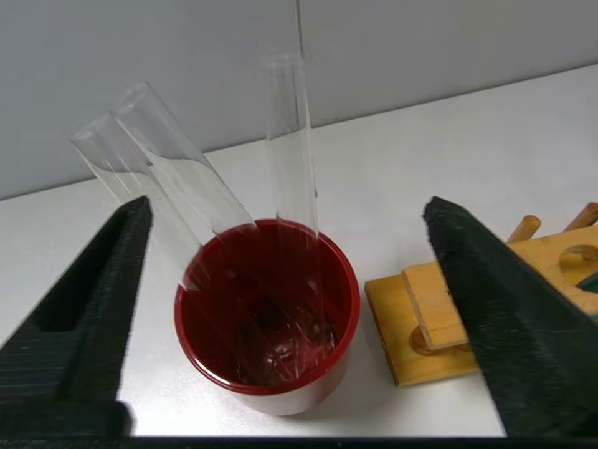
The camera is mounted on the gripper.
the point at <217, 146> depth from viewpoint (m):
0.35
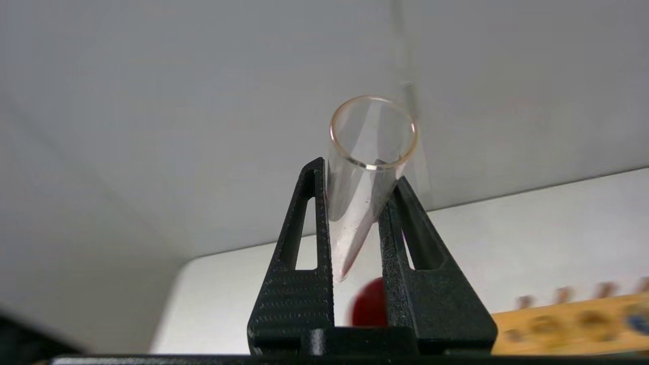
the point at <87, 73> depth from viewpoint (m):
0.31
